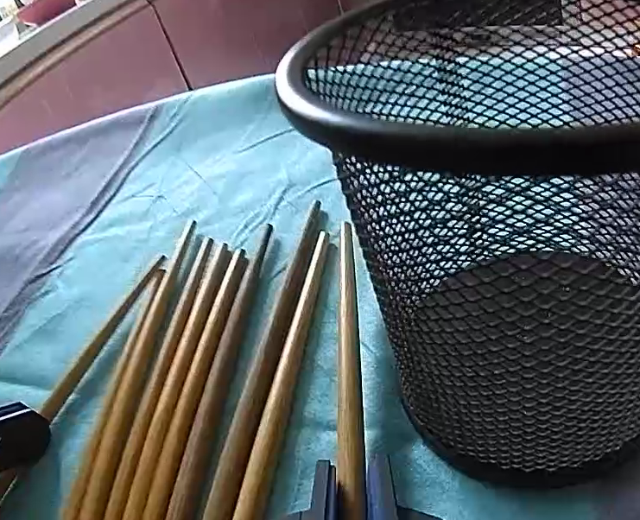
What depth does the camera see pixel column 408, row 217 at?
[A] 14 cm
[B] 8 cm

[B]

Is it pixel column 132, row 78 or pixel column 447, row 455 that's farther from the camera?
[A] pixel column 132, row 78
[B] pixel column 447, row 455

[A]

Pixel column 612, row 248 — depth?
[A] 12 cm
[B] 7 cm

[B]

What is the Euclidean distance between pixel column 132, row 78 and pixel column 266, row 463?
[A] 211 cm
[B] 102 cm
[C] 147 cm
[D] 71 cm

[B]

what is distance of pixel column 266, row 463 to the camera
[A] 14 cm
[B] 24 cm

[A]

